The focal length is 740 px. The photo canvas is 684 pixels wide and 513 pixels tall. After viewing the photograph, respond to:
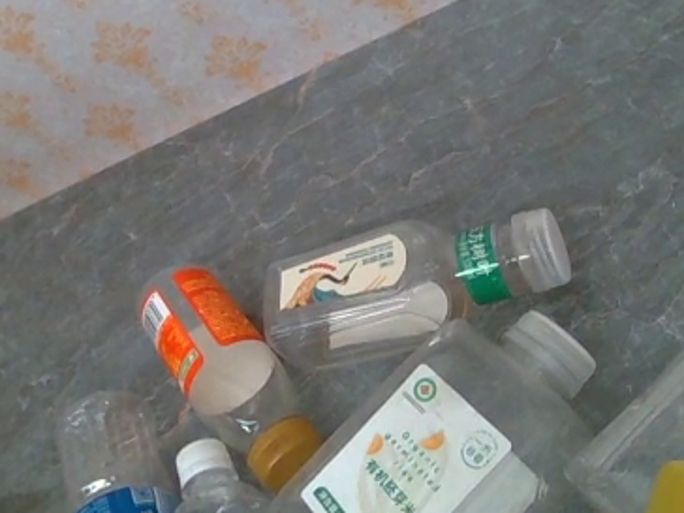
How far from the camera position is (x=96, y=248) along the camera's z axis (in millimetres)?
633

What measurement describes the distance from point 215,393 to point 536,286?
0.185m

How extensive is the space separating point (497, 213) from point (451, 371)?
13.0 centimetres

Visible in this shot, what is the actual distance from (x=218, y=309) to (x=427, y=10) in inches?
11.43

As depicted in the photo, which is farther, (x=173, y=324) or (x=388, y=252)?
(x=173, y=324)

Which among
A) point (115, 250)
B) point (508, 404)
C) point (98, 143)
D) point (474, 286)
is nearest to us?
point (508, 404)

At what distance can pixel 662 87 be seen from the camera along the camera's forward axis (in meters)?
0.429

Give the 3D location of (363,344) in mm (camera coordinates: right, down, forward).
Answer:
(11, 48, 412)

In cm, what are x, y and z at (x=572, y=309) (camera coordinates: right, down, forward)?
(11.7, 2.7, 39.0)

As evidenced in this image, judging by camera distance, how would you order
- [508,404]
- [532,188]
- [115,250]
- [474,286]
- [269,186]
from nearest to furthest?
1. [508,404]
2. [474,286]
3. [532,188]
4. [269,186]
5. [115,250]

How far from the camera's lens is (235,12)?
0.565 meters

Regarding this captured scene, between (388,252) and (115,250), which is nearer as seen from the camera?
(388,252)

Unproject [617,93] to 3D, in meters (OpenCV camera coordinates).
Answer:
(0.161, -0.097, 0.442)

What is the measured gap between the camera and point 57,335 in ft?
1.971

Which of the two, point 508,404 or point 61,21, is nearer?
point 508,404

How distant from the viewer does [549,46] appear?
1.596 feet

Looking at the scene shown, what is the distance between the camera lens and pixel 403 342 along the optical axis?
40.8 centimetres

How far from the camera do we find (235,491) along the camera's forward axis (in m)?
0.383

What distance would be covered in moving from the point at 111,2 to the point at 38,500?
1.240 ft

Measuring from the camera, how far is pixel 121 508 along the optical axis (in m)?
0.397

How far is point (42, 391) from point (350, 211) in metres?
0.291

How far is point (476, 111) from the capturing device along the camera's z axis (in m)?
0.491

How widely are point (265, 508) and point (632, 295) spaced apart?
0.212 meters
